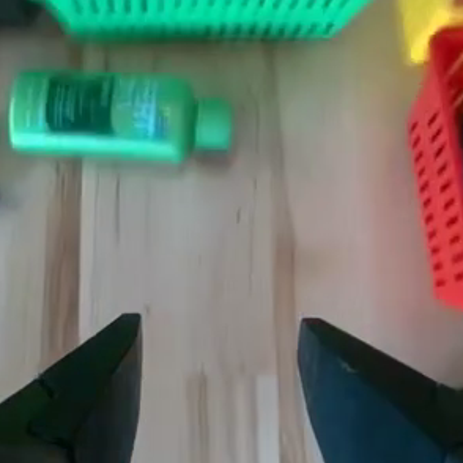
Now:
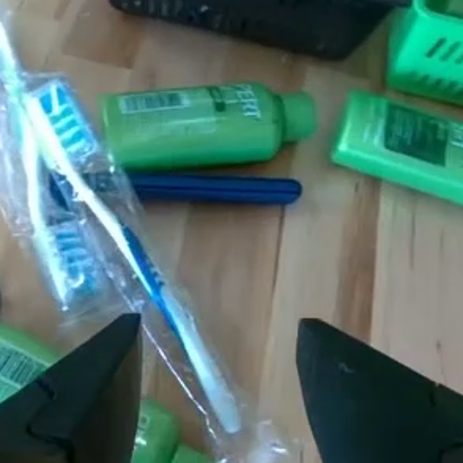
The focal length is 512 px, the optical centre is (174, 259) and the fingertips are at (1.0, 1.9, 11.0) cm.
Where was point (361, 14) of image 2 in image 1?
out of view
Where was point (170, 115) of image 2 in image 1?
out of view
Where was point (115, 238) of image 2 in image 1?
out of view
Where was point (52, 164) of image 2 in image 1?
out of view
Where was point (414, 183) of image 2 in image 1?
[97, 154]
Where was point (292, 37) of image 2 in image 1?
out of view
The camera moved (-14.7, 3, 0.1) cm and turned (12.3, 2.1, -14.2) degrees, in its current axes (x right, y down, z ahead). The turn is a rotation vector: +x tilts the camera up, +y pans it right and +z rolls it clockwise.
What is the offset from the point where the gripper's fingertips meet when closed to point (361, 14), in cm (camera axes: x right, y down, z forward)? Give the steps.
Match in image 1: out of view, so can't triangulate
Estimated depth ≈ 23.2 cm
Right of the camera = (x − centre x) × depth ÷ focal length = (361 − 174) × 23.2 ÷ 512 = 8.5 cm
Down from the camera = (y − centre y) × depth ÷ focal length = (14 − 259) × 23.2 ÷ 512 = -11.1 cm
Offset = (right, down, depth) − fingertips = (8.5, -11.1, 23.2) − (1.0, 1.9, 11.0) = (7.5, -13.0, 12.2) cm
Would the fingertips close on that exact spot? no
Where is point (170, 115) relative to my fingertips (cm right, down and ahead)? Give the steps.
Match in image 1: out of view, so can't triangulate
Estimated depth ≈ 22.2 cm
Right of the camera = (x − centre x) × depth ÷ focal length = (170 − 174) × 22.2 ÷ 512 = -0.2 cm
Down from the camera = (y − centre y) × depth ÷ focal length = (115 − 259) × 22.2 ÷ 512 = -6.2 cm
Offset = (right, down, depth) − fingertips = (-0.2, -6.2, 22.2) − (1.0, 1.9, 11.0) = (-1.2, -8.1, 11.2) cm
Would the fingertips close on that exact spot? no
